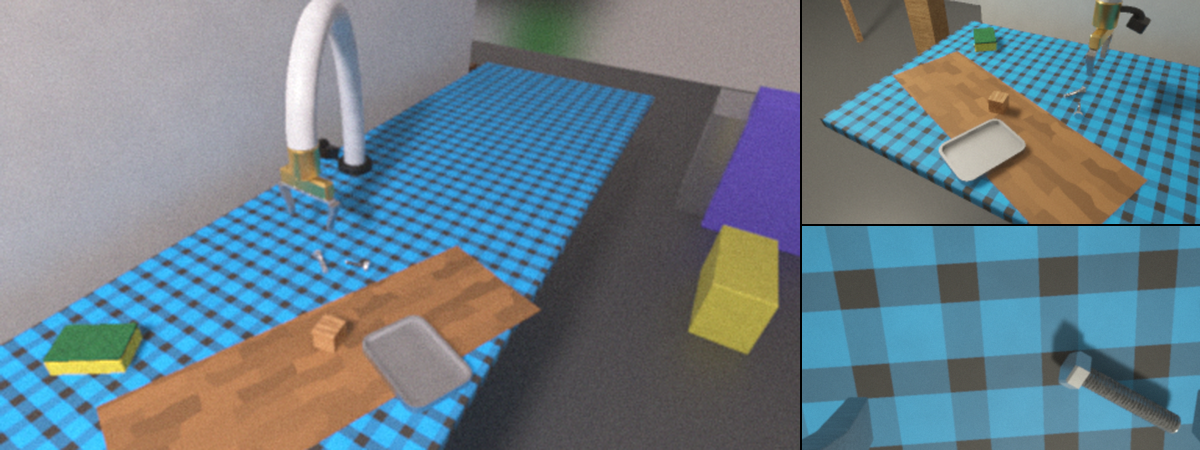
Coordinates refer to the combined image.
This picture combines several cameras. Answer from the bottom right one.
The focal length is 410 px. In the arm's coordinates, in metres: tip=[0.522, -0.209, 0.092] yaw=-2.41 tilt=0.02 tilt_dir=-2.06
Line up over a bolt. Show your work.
Bolt: at (1115, 391)
Where the gripper would land: (1017, 335)
Offset right in the picture ≈ 0.044 m
Offset up in the picture ≈ -0.025 m
Picture right, in the arm's axes = (cos(yaw), sin(yaw)) = (cos(-2.41), sin(-2.41)) = (-0.744, -0.668)
Picture up, in the arm's axes = (-sin(yaw), cos(yaw)) = (0.668, -0.744)
Move = offset right · picture right + offset up · picture up = 0.044 · (-0.744, -0.668) + (-0.025) · (0.668, -0.744) = (-0.049, -0.011) m
Goal = tip + move = (0.522, -0.209) + (-0.049, -0.011) = (0.473, -0.220) m
Length of the move = √((-0.049)² + (-0.011)²) = 0.050 m
Lined up already (within 0.02 m)? 0.050 ≥ 0.02, so no
